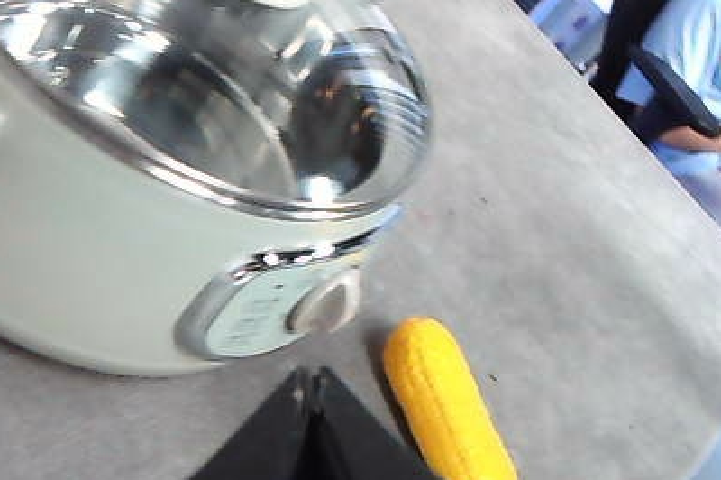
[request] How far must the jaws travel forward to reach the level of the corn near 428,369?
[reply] It's 11.2 inches.
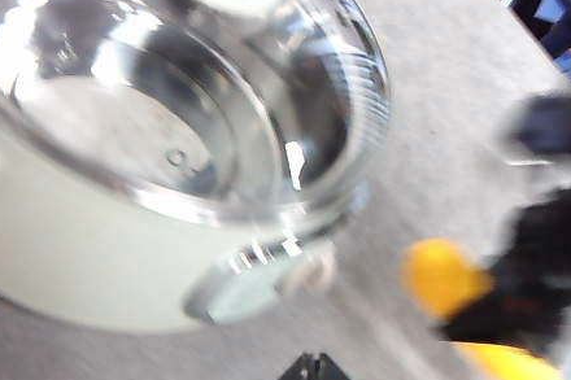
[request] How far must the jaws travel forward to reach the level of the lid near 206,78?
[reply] It's 12.1 inches.
